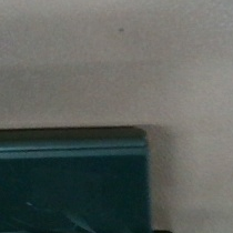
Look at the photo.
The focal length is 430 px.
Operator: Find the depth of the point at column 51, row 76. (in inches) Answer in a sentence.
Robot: The range from the camera to the point at column 51, row 76 is 5.2 in.
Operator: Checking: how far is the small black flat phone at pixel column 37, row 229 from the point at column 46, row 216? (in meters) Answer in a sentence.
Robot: The Euclidean distance from the small black flat phone at pixel column 37, row 229 to the point at column 46, row 216 measures 0.005 m.
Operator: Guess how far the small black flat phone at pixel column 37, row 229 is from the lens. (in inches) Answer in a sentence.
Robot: Along the camera's viewing axis, the small black flat phone at pixel column 37, row 229 is 5.0 in out.
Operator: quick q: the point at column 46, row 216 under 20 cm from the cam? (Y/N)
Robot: Y
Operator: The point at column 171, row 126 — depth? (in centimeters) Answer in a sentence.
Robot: The depth of the point at column 171, row 126 is 13.6 cm.
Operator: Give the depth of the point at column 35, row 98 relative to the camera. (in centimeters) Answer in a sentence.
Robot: From the viewpoint of this photo, the point at column 35, row 98 is 13.4 cm away.
